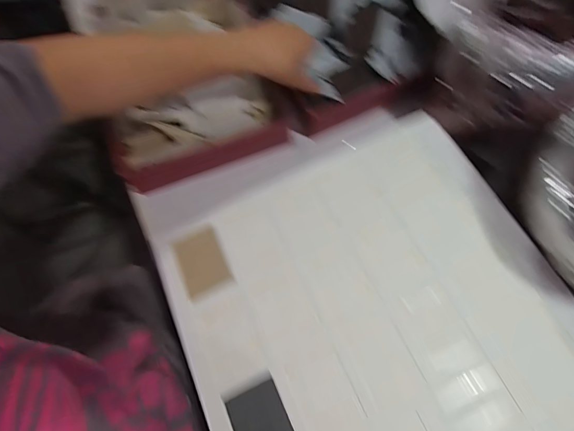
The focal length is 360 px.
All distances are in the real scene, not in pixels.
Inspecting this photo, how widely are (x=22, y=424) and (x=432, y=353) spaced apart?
1.016ft

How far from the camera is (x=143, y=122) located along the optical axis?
0.432m

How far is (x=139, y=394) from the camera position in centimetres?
33.9

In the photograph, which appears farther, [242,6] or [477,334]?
[242,6]

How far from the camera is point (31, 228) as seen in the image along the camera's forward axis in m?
1.218

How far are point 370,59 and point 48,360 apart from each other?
43.0 centimetres

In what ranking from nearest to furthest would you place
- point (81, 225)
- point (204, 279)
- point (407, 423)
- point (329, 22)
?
point (407, 423) → point (204, 279) → point (329, 22) → point (81, 225)

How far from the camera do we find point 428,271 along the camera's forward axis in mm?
347

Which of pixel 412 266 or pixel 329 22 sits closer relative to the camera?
pixel 412 266

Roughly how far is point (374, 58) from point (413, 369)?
13.87 inches

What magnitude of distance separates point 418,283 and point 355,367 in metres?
0.101

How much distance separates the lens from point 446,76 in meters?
0.382

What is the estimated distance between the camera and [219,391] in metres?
0.341

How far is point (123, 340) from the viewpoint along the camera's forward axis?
0.383m

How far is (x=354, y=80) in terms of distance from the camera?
0.450 m

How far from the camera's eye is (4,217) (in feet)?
3.910

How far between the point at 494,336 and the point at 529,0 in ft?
1.134

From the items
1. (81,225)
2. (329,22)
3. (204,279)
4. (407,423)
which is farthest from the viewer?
(81,225)

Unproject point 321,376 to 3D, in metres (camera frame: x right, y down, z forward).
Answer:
(0.034, 0.152, 0.349)

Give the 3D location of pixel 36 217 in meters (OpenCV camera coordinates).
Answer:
(-0.814, 0.001, 1.202)

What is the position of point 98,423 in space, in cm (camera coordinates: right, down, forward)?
(-13.8, 15.2, 28.1)

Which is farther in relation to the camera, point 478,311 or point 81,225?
point 81,225

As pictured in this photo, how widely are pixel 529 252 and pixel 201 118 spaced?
390 millimetres
